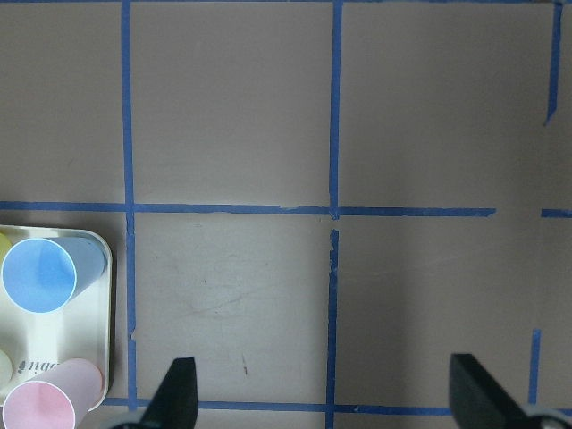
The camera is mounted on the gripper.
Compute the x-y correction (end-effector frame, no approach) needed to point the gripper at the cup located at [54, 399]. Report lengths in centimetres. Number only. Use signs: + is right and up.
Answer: (-28.2, -18.7)
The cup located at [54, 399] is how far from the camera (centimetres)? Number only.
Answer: 47.2
